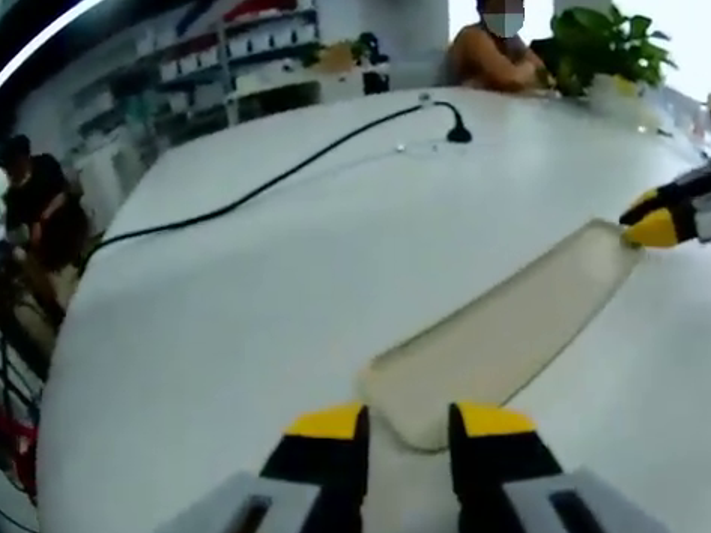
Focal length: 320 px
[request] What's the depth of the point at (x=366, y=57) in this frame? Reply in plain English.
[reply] About 242.0 cm from the camera.
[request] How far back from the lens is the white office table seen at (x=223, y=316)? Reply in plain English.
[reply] The depth is 19.3 cm.
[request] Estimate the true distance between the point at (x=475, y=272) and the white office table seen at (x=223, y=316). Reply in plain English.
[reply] Just about 16.7 cm.
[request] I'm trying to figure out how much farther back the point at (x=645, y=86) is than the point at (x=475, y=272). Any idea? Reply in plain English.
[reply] by 28.8 cm
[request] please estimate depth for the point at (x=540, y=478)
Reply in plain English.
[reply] It's 5.4 cm away.
